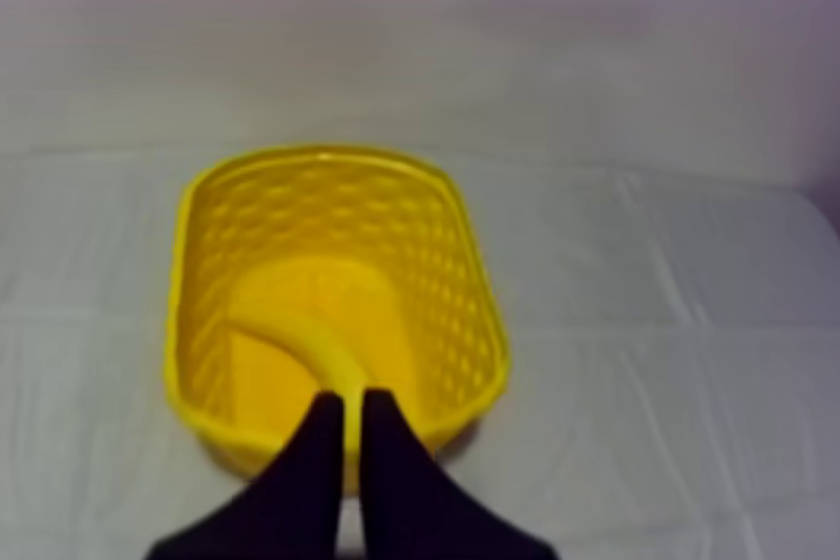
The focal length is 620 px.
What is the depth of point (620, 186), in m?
0.583
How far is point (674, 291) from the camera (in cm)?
50.6
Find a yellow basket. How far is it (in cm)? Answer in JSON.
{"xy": [331, 297], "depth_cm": 46.1}
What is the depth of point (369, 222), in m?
0.451
